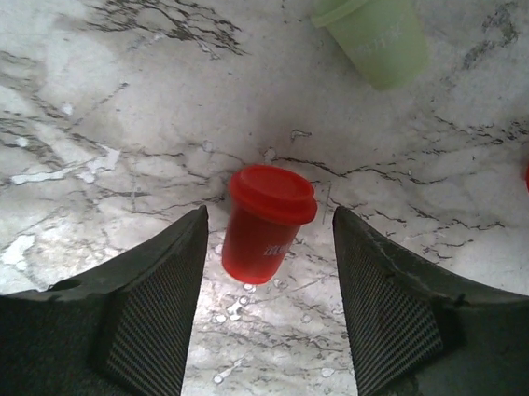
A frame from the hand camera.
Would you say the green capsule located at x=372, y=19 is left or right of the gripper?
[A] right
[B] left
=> A
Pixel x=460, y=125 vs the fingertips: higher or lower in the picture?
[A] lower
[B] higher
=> B
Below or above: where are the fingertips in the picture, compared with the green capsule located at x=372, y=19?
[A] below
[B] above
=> A
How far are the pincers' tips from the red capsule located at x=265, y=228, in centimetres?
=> 1.3 centimetres.
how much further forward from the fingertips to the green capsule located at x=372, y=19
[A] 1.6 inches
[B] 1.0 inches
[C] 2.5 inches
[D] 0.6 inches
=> A
